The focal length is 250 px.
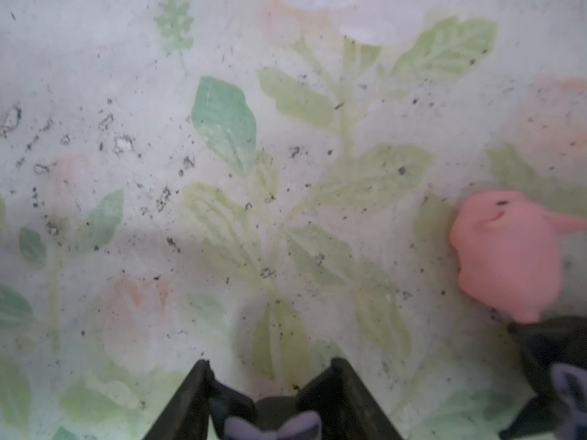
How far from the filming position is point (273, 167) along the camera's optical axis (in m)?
0.125

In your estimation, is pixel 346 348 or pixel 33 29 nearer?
pixel 346 348

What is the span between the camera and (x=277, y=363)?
11.3 cm

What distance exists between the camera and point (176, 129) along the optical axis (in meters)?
0.128

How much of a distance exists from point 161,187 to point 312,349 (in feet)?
0.349

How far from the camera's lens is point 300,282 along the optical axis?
0.118 meters

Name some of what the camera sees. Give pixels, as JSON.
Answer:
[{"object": "caught figurine", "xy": [272, 422]}]

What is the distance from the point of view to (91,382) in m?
0.110

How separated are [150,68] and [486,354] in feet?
0.696

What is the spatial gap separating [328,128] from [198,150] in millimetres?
67

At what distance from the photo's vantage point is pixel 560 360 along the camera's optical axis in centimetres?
9.2

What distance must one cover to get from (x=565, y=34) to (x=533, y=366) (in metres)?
0.145

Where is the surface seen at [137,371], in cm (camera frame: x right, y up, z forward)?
(-7.7, -7.0, 11.1)

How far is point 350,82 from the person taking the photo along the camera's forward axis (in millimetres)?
132

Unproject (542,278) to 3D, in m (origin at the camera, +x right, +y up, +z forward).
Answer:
(0.090, -0.020, 0.097)

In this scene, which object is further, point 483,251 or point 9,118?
point 9,118

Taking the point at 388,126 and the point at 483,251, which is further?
the point at 388,126

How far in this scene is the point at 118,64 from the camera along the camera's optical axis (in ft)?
0.435
